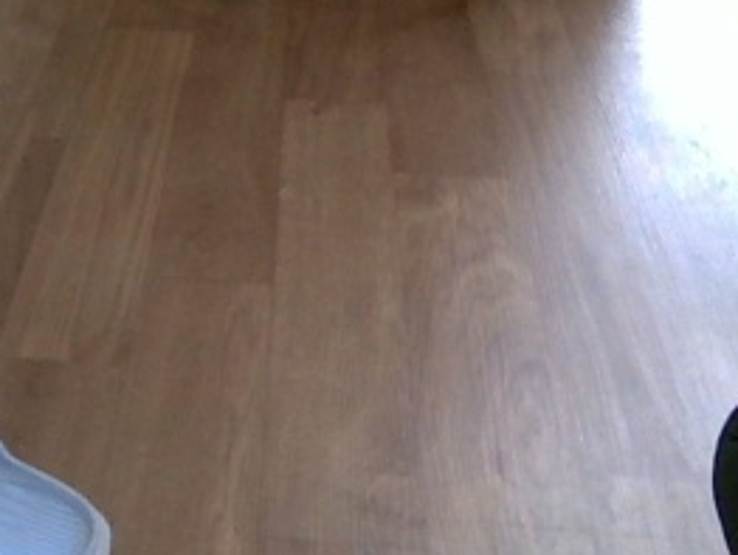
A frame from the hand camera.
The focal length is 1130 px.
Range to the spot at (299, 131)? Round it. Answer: 1.14 meters
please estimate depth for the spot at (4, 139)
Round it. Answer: 1.08 meters
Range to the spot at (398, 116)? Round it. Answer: 1.18 meters
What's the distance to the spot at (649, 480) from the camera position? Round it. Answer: 0.81 meters
